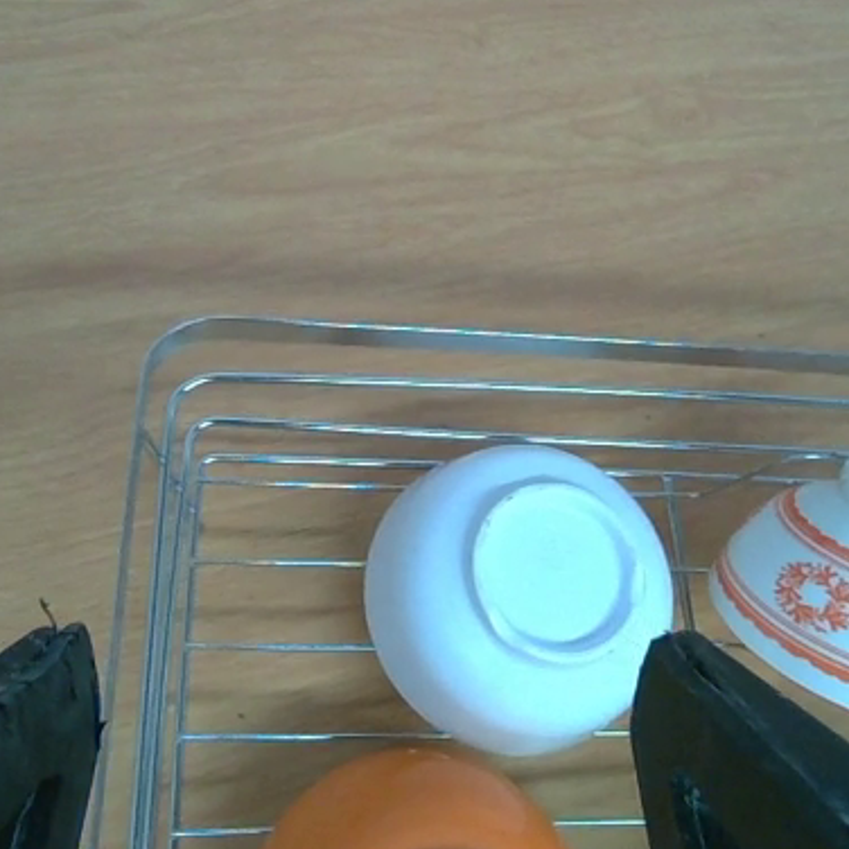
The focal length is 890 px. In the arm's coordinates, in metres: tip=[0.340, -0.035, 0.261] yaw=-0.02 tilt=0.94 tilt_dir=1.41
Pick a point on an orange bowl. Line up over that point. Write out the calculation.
Orange bowl: at (407, 829)
Where the gripper would land: (235, 776)
Offset right in the image: about 0.046 m
Offset up in the image: about -0.016 m
Image right, in the arm's axes = (cos(yaw), sin(yaw)) = (cos(-0.02), sin(-0.02)) = (1.000, -0.020)
Image up, in the arm's axes = (-sin(yaw), cos(yaw)) = (0.020, 1.000)
Move = offset right * image right + offset up * image up = 0.046 * (1.000, -0.020) + (-0.016) * (0.020, 1.000) = (0.046, -0.017) m
Target = tip + move = (0.340, -0.035) + (0.046, -0.017) = (0.386, -0.052) m
Distance to move = sqrt(0.046^2 + (-0.017)^2) = 0.049 m
Already lined up (within 0.02 m)? 0.049 >= 0.02, so no
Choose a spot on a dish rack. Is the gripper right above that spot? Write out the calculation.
Dish rack: at (283, 430)
Where the gripper would land: (235, 776)
Offset right in the image: about 0.010 m
Offset up in the image: about 0.135 m
Image right, in the arm's axes = (cos(yaw), sin(yaw)) = (cos(-0.02), sin(-0.02)) = (1.000, -0.020)
Image up, in the arm's axes = (-sin(yaw), cos(yaw)) = (0.020, 1.000)
Move = offset right * image right + offset up * image up = 0.010 * (1.000, -0.020) + 0.135 * (0.020, 1.000) = (0.013, 0.135) m
Target = tip + move = (0.340, -0.035) + (0.013, 0.135) = (0.353, 0.100) m
Distance to move = sqrt(0.013^2 + 0.135^2) = 0.136 m
Lined up (within 0.02 m)? 0.136 >= 0.02, so no
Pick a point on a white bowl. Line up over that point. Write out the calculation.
White bowl: at (518, 581)
Where the gripper would land: (235, 776)
Offset right in the image: about 0.082 m
Offset up in the image: about 0.056 m
Image right, in the arm's axes = (cos(yaw), sin(yaw)) = (cos(-0.02), sin(-0.02)) = (1.000, -0.020)
Image up, in the arm's axes = (-sin(yaw), cos(yaw)) = (0.020, 1.000)
Move = offset right * image right + offset up * image up = 0.082 * (1.000, -0.020) + 0.056 * (0.020, 1.000) = (0.083, 0.054) m
Target = tip + move = (0.340, -0.035) + (0.083, 0.054) = (0.423, 0.019) m
Distance to move = sqrt(0.083^2 + 0.054^2) = 0.099 m
Already lined up (within 0.02 m)? 0.099 >= 0.02, so no
